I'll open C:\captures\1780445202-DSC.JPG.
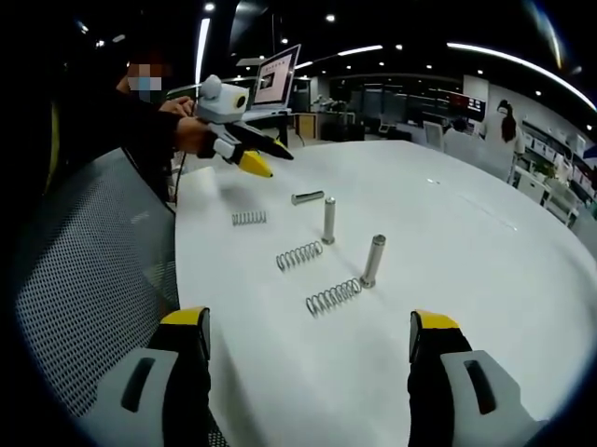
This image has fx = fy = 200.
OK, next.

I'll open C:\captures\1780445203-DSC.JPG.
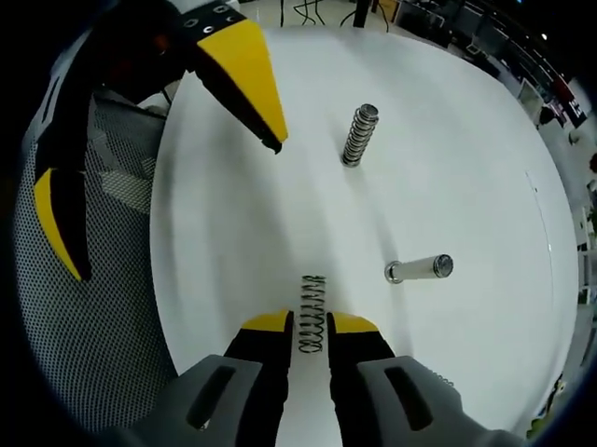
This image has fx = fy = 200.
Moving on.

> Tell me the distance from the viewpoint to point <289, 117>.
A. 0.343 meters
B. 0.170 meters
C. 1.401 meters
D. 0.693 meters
B
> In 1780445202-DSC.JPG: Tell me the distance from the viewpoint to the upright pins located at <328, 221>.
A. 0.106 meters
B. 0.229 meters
B
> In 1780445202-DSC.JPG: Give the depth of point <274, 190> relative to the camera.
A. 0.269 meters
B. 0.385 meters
B
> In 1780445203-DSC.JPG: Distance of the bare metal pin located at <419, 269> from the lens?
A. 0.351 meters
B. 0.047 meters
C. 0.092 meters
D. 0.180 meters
C
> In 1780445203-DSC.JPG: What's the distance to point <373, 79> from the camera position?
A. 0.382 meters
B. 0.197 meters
B
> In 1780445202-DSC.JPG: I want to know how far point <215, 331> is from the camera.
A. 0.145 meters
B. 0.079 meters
A
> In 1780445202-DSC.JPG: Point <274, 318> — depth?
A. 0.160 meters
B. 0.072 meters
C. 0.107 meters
A
